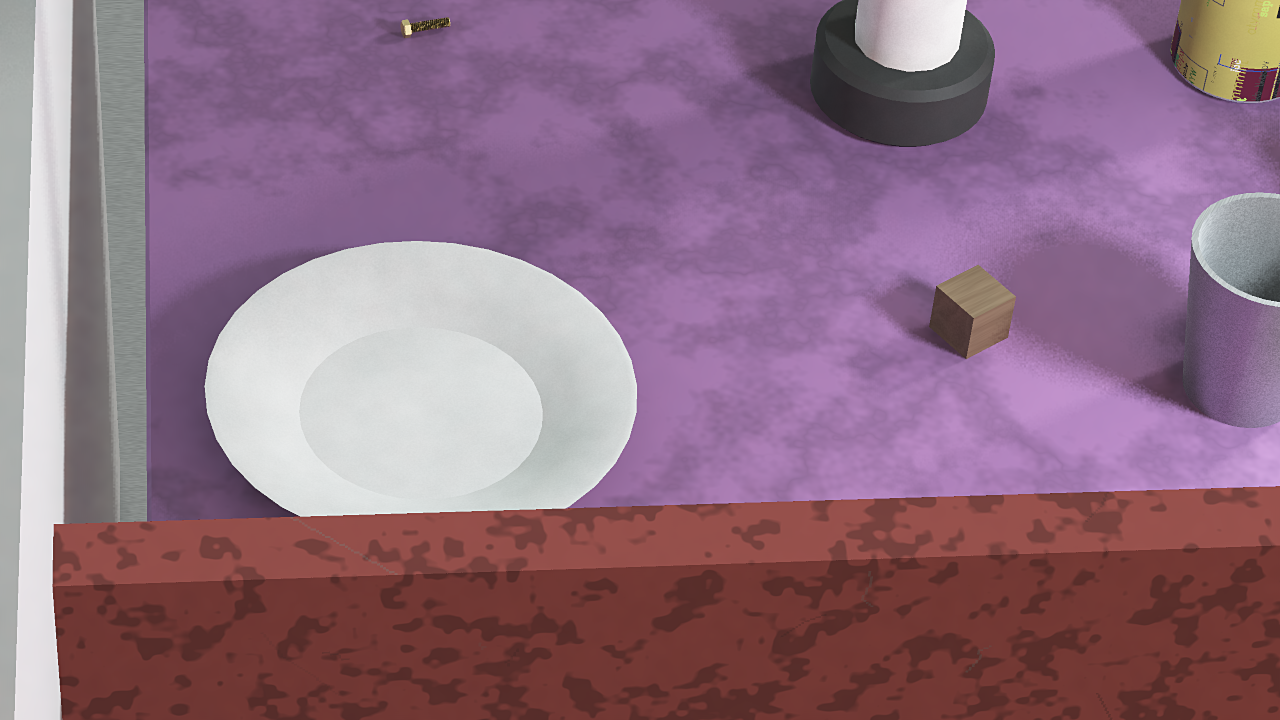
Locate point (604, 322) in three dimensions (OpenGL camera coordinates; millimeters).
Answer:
(-16, 16, -1502)

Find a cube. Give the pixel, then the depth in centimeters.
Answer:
(972, 311), 151.5 centimeters

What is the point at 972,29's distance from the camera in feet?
5.394

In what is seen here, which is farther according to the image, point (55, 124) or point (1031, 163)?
point (1031, 163)

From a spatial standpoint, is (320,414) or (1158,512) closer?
(1158,512)

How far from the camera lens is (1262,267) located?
4.975 feet

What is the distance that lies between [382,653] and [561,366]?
665 mm

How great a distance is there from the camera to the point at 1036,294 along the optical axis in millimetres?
1563

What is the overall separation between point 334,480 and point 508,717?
594 millimetres

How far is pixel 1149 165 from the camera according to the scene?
5.363 feet

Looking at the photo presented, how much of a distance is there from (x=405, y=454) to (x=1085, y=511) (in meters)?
0.647

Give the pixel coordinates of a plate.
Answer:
(420, 385)

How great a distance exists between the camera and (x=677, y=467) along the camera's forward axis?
1.469m

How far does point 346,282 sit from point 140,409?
0.888 meters

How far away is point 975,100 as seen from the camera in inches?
64.05

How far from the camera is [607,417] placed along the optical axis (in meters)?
1.465

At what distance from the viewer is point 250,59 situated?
1.645 metres

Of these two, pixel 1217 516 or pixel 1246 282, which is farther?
pixel 1246 282

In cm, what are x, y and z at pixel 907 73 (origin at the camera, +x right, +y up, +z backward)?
(12.7, 13.6, -161.6)
